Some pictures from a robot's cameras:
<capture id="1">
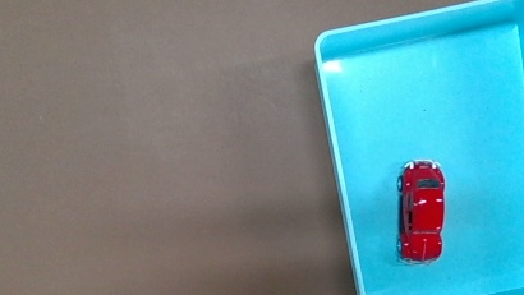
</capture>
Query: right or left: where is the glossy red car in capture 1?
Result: Right
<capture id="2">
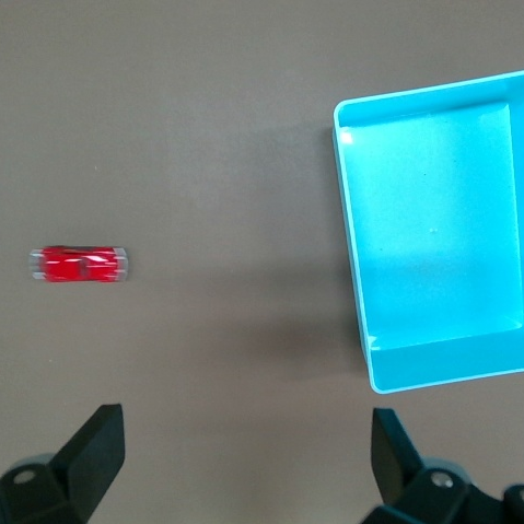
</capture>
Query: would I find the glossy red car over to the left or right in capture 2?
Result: Left
